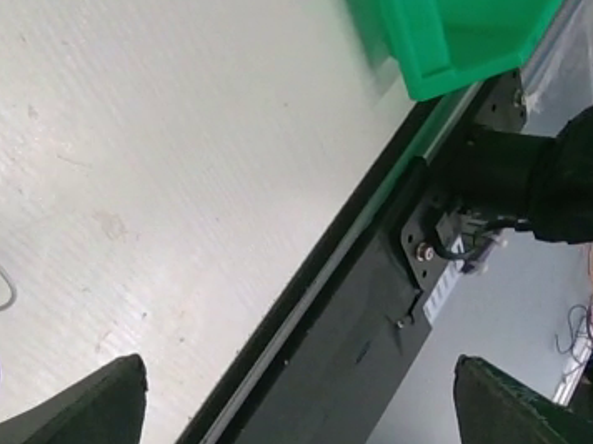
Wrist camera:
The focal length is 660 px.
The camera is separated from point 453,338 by 56.2 centimetres.
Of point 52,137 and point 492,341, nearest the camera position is point 52,137.
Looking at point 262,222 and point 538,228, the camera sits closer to point 262,222.
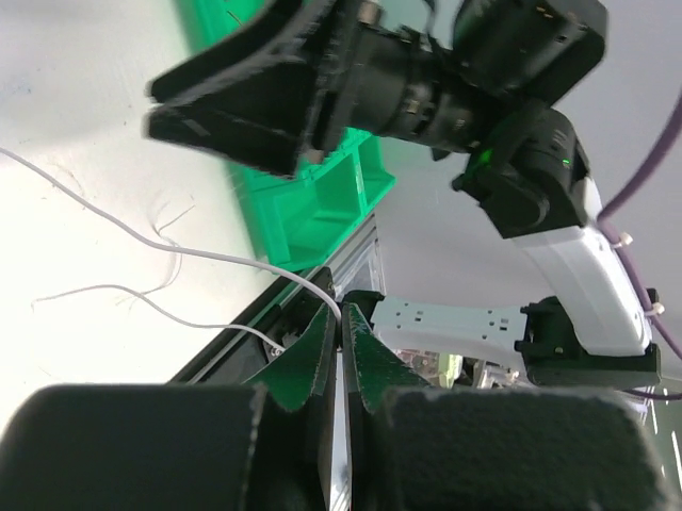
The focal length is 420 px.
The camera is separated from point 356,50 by 20.6 centimetres.
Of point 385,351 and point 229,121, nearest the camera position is point 385,351.
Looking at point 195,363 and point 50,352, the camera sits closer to point 50,352.
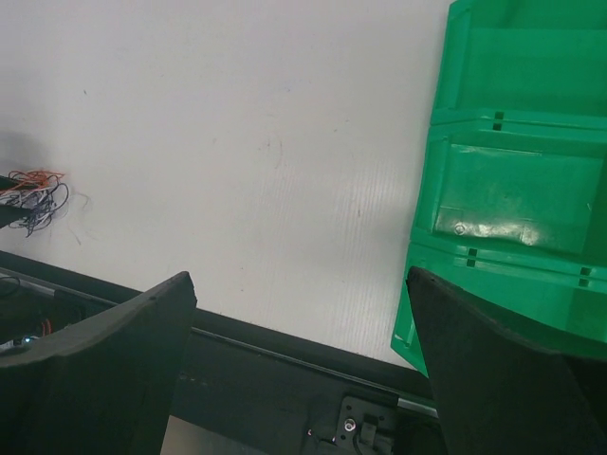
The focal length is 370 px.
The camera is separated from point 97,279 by 55.6 centimetres.
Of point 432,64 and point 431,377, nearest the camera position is point 431,377.
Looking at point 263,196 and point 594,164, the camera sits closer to point 594,164.
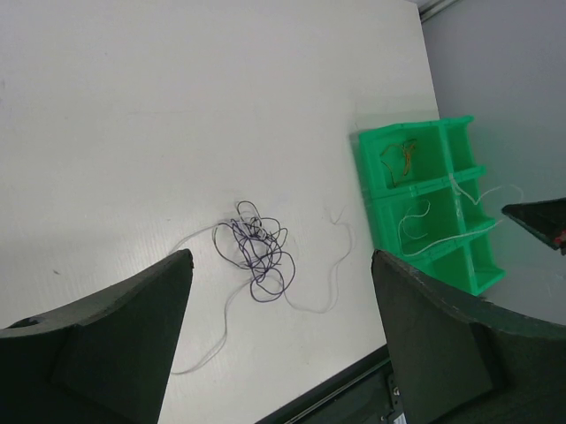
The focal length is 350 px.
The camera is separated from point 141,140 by 42.8 centimetres.
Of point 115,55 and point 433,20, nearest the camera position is point 115,55.
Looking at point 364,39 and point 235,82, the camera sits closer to point 235,82.
